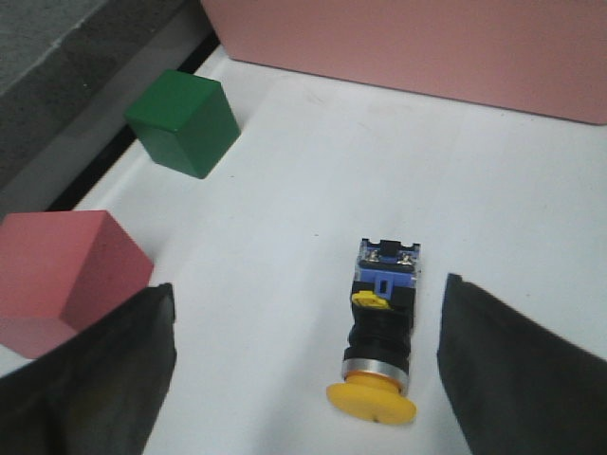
If a tool must reach the pink cube at (70, 264) from the side not facing the green cube at (182, 120), is that right or left, from the camera's view?
A) right
B) left
B

Seen from the camera, does reaching the pink cube at (70, 264) from its right put the hand between the green cube at (182, 120) and the pink cube at (70, 264)?
A) yes
B) no
A

